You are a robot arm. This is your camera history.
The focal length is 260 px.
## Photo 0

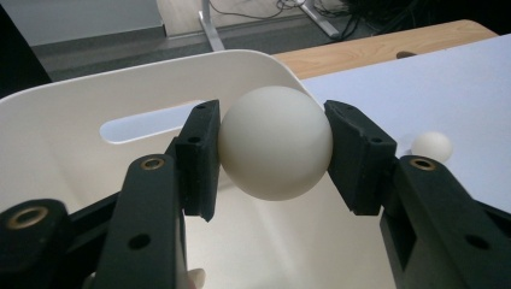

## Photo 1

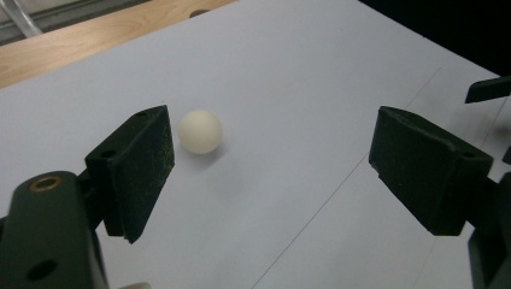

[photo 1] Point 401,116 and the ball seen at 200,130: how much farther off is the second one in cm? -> 13.0
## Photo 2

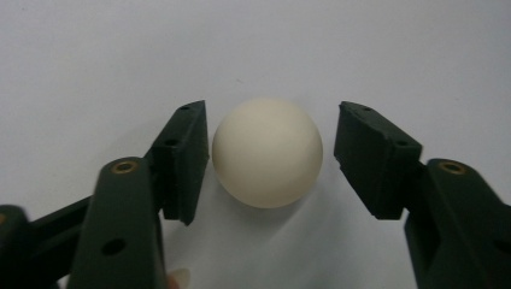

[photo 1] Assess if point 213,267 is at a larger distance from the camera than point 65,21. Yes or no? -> No.
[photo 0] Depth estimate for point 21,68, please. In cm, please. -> 88.8
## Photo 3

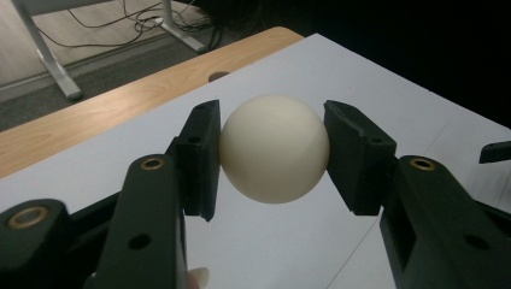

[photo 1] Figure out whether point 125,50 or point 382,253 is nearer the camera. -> point 382,253
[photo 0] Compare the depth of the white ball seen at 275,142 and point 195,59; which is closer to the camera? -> white ball seen at 275,142
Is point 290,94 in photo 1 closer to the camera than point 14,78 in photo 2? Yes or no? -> No.
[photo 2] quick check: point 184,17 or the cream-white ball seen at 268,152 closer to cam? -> cream-white ball seen at 268,152
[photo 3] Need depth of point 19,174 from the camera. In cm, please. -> 27.8
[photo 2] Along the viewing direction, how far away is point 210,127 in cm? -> 11.9
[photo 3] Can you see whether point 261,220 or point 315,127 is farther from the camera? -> point 261,220
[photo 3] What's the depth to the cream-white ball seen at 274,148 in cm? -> 9.5
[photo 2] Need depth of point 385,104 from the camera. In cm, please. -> 13.4
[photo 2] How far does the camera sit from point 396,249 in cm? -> 10.8
